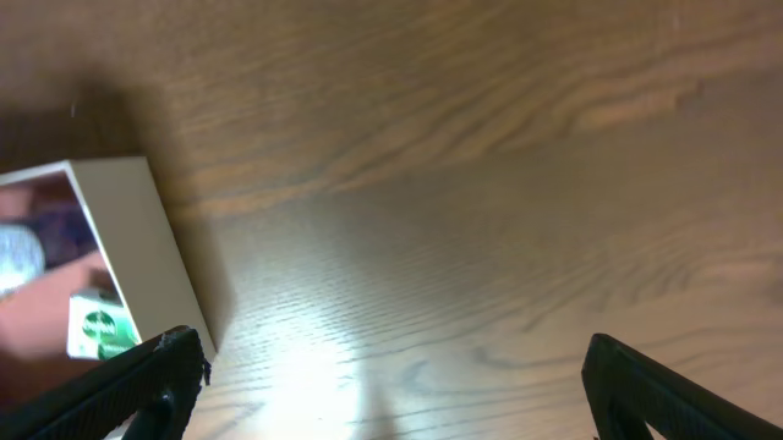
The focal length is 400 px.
Relative to the TCP, is the green-and-white Dettol soap pack off to the right? Answer: No.
After a 10cm push forward along its pointing axis, is the end effector still shy of the green-and-white Dettol soap pack? Answer: Yes.
